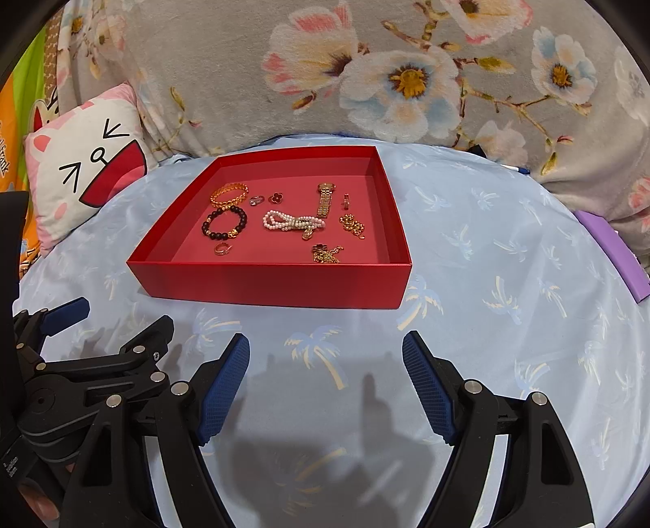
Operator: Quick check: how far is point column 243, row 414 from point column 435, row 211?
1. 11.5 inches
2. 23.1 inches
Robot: 1
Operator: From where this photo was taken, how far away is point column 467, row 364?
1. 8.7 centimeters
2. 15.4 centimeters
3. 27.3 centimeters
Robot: 2
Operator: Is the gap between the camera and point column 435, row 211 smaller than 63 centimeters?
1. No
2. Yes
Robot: 2
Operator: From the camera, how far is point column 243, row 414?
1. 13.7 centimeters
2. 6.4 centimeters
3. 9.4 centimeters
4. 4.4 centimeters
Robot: 1
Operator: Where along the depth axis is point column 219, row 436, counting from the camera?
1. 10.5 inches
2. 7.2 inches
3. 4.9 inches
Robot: 3
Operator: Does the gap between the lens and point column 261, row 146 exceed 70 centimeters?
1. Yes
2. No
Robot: 2
